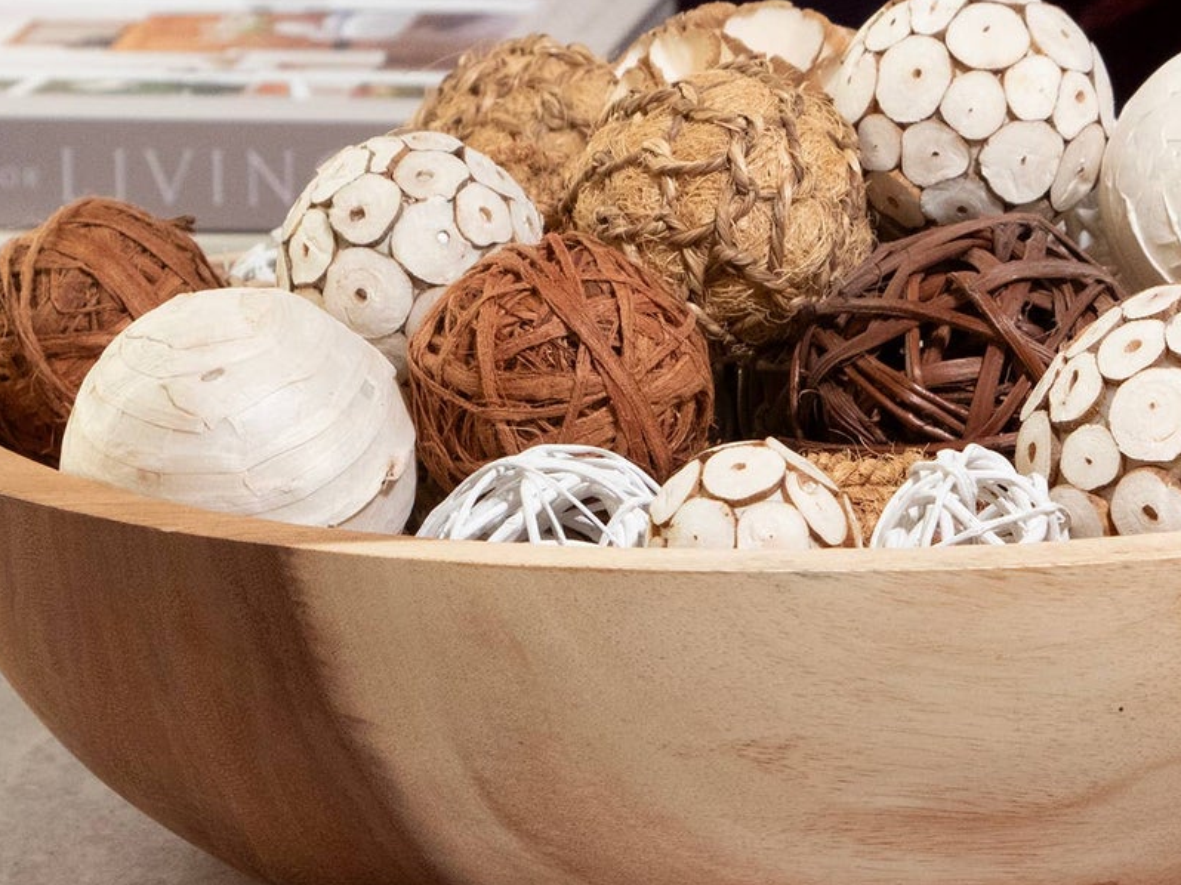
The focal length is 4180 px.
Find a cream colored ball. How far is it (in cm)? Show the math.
Position in the image: (247, 412)
Opposite edges: (80, 387), (415, 447)
Span in pixels = √((415 − 80)² + (447 − 387)²) = 340 px
Real span ≈ 7.0 cm
Distance from the camera = focal length × real span / span in pixels = 4180 × 7.0 / 340 = 86.1 cm
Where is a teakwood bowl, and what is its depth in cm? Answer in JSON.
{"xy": [829, 690], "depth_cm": 81.4}
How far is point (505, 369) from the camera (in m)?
0.885
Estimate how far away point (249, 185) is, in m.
1.179
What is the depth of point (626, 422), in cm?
88.6
